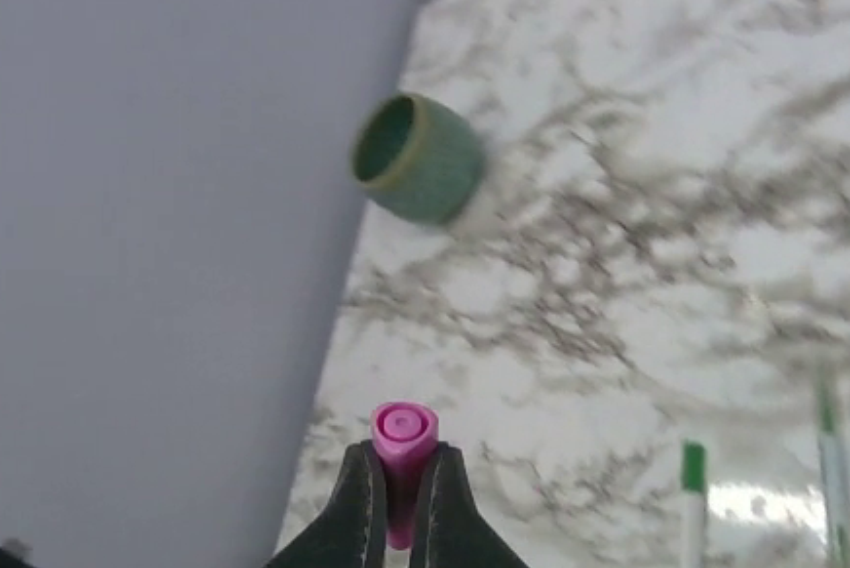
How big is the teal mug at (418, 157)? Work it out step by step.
Real size ≈ 10.0 cm
Opposite edges: (388, 209), (448, 109)
Size in the image = √((448 - 388)² + (209 - 109)²) = 117 px
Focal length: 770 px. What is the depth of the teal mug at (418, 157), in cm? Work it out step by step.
Distance from the camera = focal length · real size / size in the image = 770 · 10.0 / 117 = 65.8 cm
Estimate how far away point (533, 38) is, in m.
0.70
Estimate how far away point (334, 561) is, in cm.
9.0
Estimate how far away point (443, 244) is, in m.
0.70
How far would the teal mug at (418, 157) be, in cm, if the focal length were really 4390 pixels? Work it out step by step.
Distance from the camera = focal length · real size / size in the image = 4390 · 10.0 / 117 = 375.2 cm
